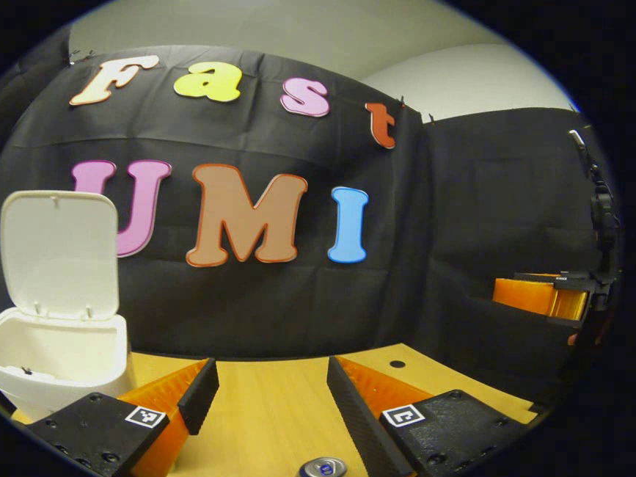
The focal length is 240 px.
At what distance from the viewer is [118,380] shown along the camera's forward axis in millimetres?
100

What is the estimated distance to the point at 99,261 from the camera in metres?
0.197

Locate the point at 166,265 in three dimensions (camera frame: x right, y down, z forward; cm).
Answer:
(-39.2, 7.8, 50.7)

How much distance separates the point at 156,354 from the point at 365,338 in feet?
2.460

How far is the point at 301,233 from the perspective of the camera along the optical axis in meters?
0.679

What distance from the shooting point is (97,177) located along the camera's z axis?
1.273 ft

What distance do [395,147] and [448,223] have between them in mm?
405

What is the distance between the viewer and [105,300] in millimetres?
202

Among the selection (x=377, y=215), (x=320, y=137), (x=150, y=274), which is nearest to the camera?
(x=150, y=274)

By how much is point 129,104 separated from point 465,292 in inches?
53.39

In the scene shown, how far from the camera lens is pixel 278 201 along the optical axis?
2.079 ft

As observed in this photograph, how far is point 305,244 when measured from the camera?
687 mm

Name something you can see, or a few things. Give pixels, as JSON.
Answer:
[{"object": "white desktop bin", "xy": [50, 360]}, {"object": "pop can", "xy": [323, 469]}]

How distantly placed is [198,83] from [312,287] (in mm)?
864

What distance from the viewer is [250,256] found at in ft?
2.025

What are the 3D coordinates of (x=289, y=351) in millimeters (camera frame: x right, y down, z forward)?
(-83, 443, 710)

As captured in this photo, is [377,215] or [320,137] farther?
[377,215]
